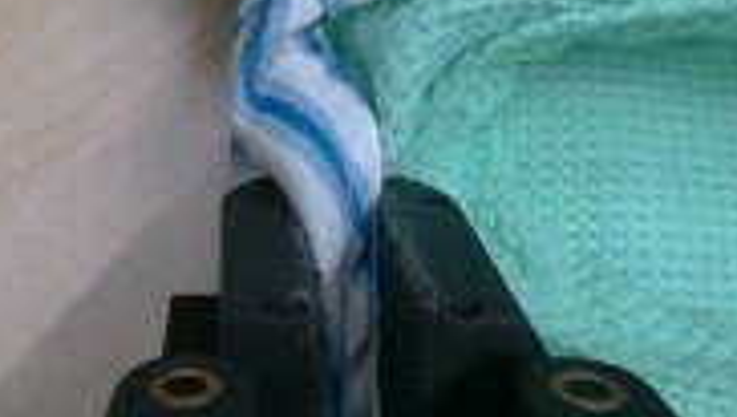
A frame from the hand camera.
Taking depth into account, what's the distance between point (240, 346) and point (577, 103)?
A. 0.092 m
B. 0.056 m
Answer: B.
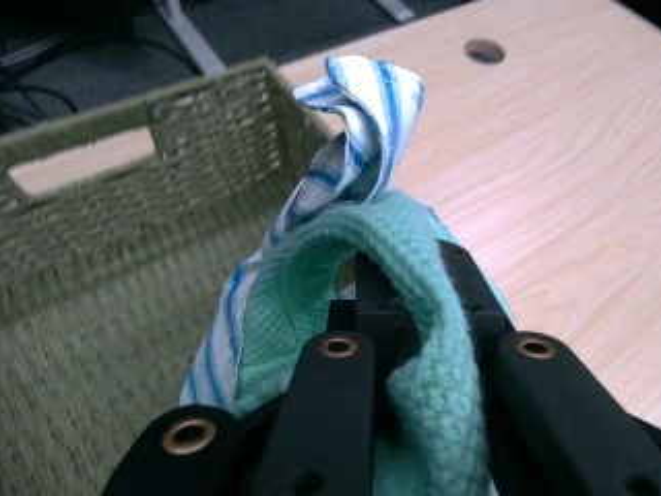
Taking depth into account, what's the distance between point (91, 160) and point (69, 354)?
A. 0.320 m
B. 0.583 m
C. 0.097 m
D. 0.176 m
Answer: D.
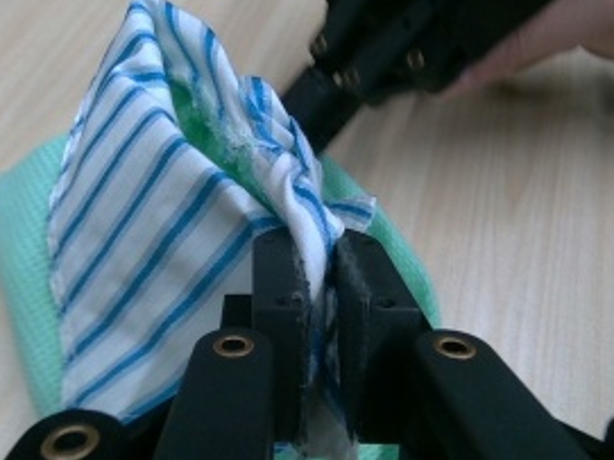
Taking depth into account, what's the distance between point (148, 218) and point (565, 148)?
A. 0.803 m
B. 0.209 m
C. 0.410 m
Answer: B.
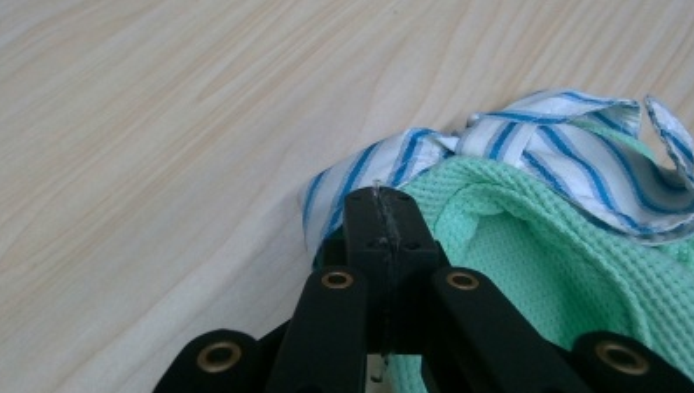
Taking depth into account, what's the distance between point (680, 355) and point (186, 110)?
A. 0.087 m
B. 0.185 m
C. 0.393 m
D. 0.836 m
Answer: B.
